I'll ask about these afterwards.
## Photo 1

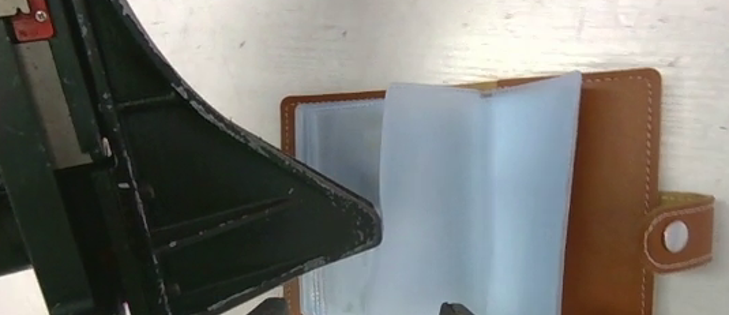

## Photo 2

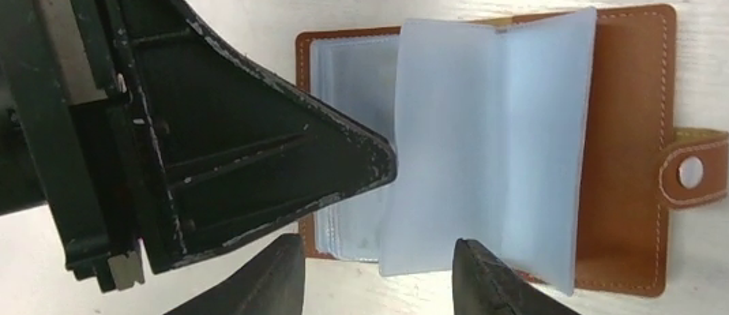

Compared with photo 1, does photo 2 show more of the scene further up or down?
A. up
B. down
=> B. down
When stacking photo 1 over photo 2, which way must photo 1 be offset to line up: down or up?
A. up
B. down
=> A. up
